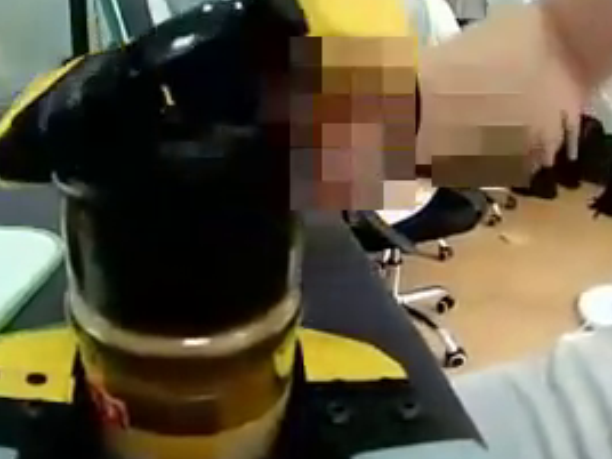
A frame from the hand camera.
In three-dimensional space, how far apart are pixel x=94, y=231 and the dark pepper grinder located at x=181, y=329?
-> 20 mm
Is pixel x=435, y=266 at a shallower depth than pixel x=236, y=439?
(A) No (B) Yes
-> A
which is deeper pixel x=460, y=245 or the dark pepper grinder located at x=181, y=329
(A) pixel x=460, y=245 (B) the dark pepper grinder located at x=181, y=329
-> A
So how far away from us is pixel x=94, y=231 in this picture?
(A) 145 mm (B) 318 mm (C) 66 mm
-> C
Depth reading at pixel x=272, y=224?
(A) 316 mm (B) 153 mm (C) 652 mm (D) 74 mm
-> D
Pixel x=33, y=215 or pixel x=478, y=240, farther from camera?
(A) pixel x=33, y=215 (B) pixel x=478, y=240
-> B
